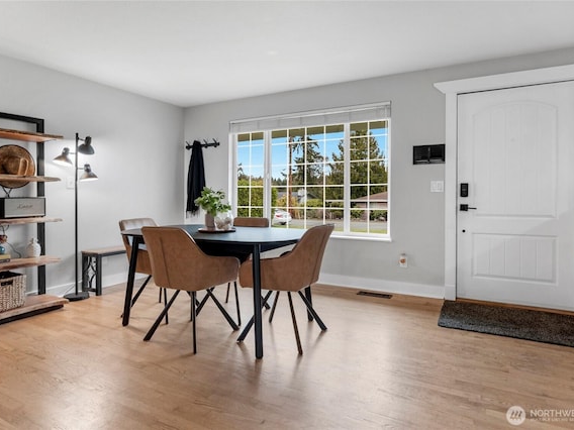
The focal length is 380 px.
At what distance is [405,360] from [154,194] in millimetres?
3921

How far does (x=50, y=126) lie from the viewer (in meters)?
3.83

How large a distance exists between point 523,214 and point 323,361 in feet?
8.38

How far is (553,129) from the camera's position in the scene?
139 inches

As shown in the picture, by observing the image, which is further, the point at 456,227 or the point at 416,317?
the point at 456,227

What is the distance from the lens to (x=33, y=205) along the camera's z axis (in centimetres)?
343

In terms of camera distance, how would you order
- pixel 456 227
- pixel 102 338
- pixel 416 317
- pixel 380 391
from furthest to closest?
pixel 456 227
pixel 416 317
pixel 102 338
pixel 380 391

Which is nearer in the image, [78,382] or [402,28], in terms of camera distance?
[78,382]

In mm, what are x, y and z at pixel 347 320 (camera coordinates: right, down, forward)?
(510, 899, 3210)

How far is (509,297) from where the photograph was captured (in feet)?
12.2

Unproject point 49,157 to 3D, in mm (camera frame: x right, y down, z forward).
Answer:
(-2467, -591, 3814)

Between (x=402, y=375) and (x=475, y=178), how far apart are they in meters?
2.42

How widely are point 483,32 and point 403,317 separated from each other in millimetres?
2452

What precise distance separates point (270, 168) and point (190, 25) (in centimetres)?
231

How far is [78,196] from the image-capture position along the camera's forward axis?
4.10 m

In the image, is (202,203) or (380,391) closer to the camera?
(380,391)

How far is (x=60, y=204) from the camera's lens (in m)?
3.92

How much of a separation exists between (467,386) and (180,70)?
3.72m

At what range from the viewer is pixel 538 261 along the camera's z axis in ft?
11.8

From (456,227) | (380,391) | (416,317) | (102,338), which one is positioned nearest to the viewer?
(380,391)

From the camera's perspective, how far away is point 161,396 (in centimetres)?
194

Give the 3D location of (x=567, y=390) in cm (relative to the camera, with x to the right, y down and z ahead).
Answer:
(151, 95, 207)

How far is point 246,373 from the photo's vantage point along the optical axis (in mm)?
2203
